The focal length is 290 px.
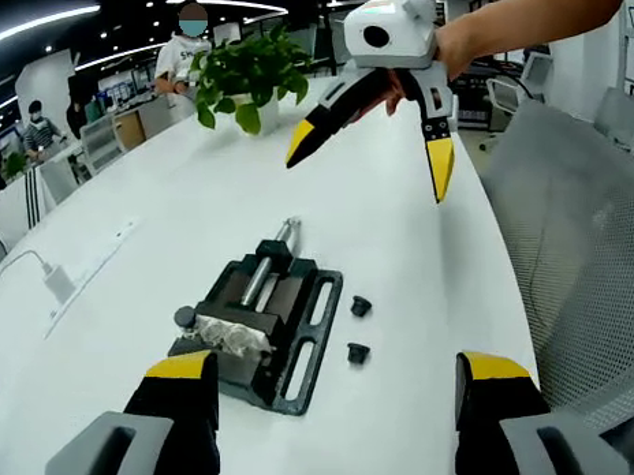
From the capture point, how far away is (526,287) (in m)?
0.246

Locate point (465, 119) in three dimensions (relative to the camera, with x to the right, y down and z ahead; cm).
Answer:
(152.5, -123.1, 253.8)

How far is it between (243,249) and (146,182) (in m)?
0.473

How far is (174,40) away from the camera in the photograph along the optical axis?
124.5 centimetres

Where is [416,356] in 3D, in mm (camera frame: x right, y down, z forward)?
(79, 97, 211)

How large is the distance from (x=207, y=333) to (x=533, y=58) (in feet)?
7.948

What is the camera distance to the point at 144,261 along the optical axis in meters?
0.369

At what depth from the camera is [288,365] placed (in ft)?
0.715

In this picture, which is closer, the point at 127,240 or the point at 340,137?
the point at 127,240

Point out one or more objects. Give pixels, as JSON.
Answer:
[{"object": "grey mesh chair", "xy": [607, 270]}]

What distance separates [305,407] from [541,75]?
2.582 metres

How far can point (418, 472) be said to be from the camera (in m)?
0.136

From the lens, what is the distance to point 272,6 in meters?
4.545

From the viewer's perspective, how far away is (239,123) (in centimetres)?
68.3

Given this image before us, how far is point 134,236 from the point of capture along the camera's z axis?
0.432 meters

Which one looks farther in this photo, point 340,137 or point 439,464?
point 340,137

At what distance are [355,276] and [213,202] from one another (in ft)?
0.995

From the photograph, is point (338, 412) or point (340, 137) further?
point (340, 137)
